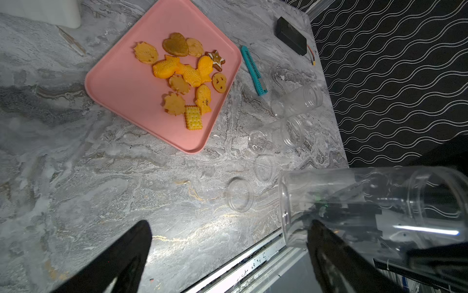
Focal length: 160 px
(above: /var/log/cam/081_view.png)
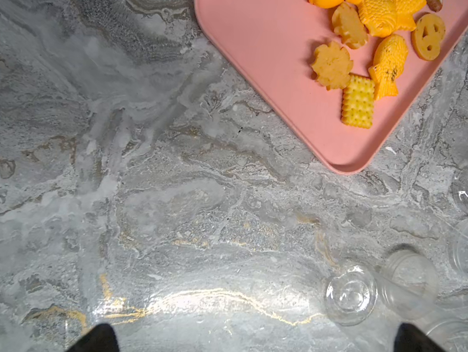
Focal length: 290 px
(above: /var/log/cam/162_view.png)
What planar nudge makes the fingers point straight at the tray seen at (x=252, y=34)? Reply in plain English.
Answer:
The lateral and vertical move bringing the gripper in line with the tray seen at (x=252, y=34) is 0.004 metres to the left and 0.080 metres up.
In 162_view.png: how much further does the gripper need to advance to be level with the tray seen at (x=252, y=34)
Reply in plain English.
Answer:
Ignoring sideways offset, the tray seen at (x=252, y=34) is ahead of the fingertips along the gripper's pointing direction by 0.231 metres.
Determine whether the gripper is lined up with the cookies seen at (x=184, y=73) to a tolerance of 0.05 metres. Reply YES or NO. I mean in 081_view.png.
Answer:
NO.
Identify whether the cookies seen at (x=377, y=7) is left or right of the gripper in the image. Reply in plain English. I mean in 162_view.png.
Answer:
Measured against the claw, the cookies seen at (x=377, y=7) lie right.
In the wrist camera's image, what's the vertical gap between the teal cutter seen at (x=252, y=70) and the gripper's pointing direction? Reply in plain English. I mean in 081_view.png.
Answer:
The gripper-frame vertical offset from the gripper line to the teal cutter seen at (x=252, y=70) comes out to 0.041 metres up.
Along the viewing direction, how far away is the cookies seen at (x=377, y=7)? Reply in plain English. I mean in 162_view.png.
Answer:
By my estimate, the cookies seen at (x=377, y=7) are 0.282 metres from the camera.
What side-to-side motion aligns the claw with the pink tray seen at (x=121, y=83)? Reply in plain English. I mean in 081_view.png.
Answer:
The horizontal offset in the image from the tool tip to the pink tray seen at (x=121, y=83) is 0.191 metres to the left.
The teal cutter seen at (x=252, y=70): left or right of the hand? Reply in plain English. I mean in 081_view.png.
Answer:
Horizontally, the teal cutter seen at (x=252, y=70) is offset from the gripper to the right.
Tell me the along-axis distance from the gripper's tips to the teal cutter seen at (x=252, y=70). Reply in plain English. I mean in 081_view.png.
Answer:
Along where the gripper points, the separation between its tips and the teal cutter seen at (x=252, y=70) is 0.434 metres.
